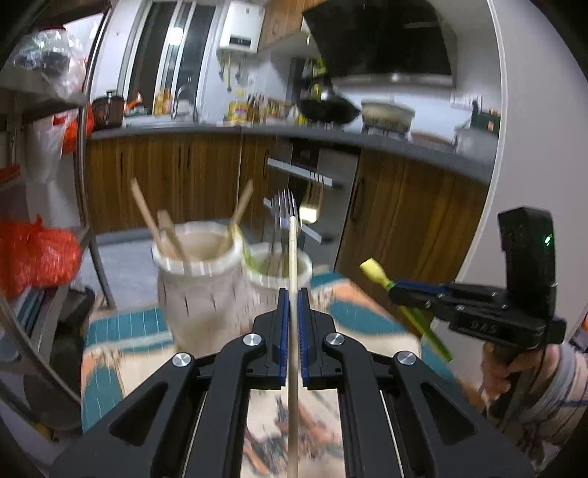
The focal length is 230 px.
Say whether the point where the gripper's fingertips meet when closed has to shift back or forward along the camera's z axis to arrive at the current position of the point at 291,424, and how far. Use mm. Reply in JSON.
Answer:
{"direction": "back", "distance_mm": 44}

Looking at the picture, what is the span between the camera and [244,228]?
1.570 metres

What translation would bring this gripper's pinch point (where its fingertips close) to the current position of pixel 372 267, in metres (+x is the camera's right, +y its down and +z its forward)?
(0.077, -0.010, 0.070)

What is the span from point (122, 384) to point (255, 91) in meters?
2.161

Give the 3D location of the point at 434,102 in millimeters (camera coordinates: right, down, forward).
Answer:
(716, -696, 798)

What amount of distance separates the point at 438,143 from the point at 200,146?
1.332 m

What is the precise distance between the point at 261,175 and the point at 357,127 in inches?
26.02

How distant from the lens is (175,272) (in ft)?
0.506

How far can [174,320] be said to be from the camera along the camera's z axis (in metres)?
0.172

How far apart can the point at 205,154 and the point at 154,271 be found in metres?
0.805

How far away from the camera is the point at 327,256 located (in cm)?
84.9

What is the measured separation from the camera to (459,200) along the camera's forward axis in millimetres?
405

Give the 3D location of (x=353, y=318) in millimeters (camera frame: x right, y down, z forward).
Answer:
(94, 114, 316)

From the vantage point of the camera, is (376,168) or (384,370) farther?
(376,168)

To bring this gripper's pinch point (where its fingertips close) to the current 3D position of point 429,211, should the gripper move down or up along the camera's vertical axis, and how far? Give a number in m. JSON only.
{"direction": "up", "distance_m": 0.109}

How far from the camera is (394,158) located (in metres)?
0.540

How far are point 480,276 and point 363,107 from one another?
0.812 m

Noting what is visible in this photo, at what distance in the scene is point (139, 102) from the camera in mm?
1336

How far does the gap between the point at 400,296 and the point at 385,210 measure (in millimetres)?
474

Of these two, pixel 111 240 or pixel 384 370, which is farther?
pixel 111 240

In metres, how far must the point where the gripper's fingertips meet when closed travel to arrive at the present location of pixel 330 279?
0.281

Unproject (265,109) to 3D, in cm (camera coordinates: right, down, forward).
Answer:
(-20.3, -107.8, 161.0)

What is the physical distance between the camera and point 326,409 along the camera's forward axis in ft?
0.598

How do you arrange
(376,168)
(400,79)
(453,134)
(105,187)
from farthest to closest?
(105,187) > (400,79) > (453,134) > (376,168)

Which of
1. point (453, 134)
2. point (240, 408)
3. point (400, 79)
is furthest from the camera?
point (400, 79)

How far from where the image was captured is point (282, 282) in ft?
0.718

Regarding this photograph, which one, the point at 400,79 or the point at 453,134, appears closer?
the point at 453,134
